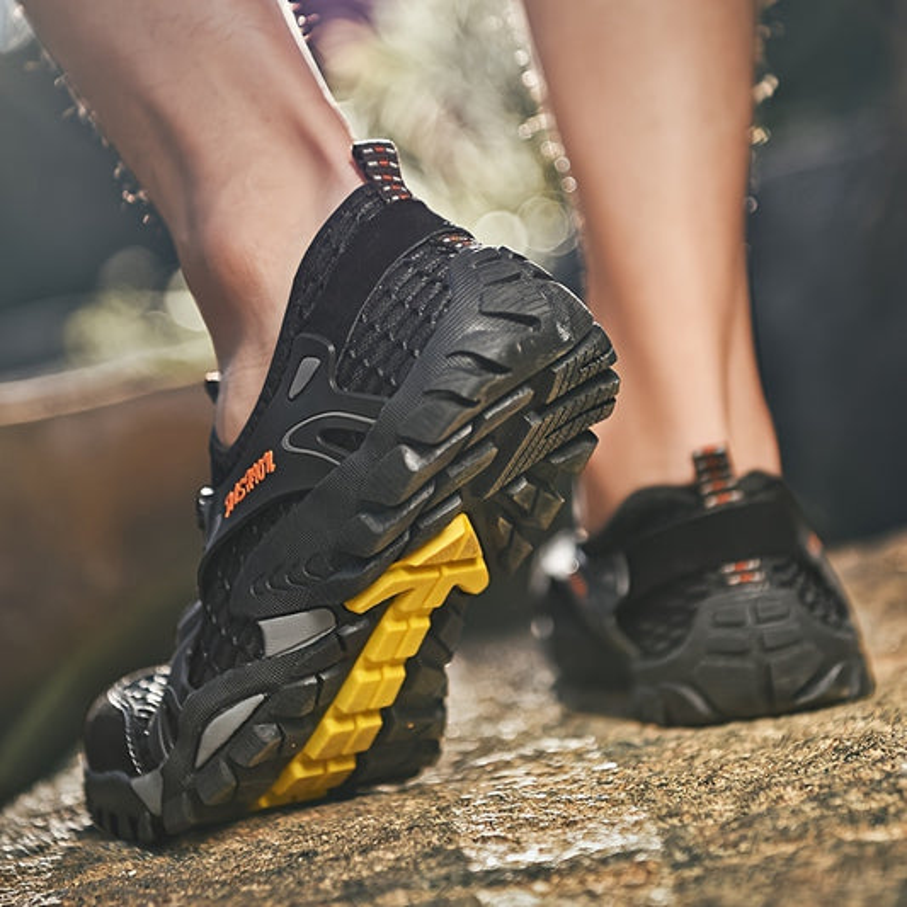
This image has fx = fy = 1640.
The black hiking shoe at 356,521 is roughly 4 inches across.
